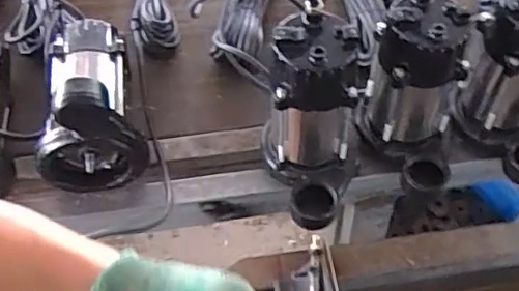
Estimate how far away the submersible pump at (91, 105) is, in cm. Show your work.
Endpoints: (66, 23), (99, 191)
True size ≈ 20.2 cm
Size in the image = √((99 - 66)² + (191 - 23)²) = 171 px
Focal length ≈ 600 px
Distance = focal length × true size / size in the image = 600 × 20.2 / 171 = 70.9 cm
